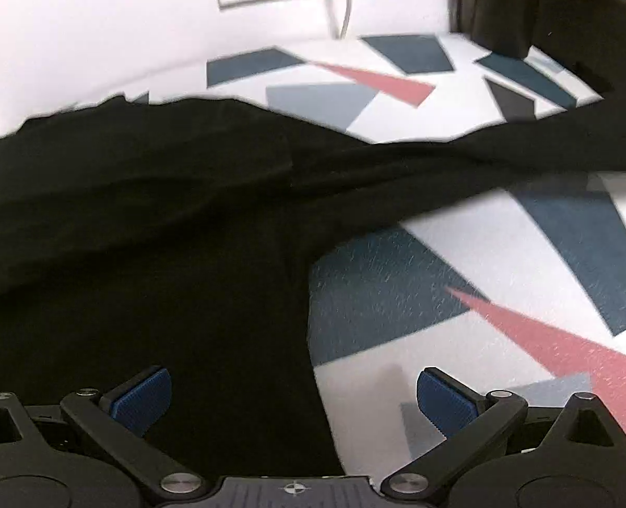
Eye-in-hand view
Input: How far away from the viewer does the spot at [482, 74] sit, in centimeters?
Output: The depth is 29.8cm.
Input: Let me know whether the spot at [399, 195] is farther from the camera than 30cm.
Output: No
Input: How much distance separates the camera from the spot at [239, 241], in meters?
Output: Roughly 0.161m.
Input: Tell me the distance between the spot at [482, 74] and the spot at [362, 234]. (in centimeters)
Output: Estimated: 24.0cm.
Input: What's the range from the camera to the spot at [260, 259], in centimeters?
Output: Maybe 15.4cm.
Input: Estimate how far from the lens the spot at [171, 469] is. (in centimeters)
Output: 6.0cm or so.
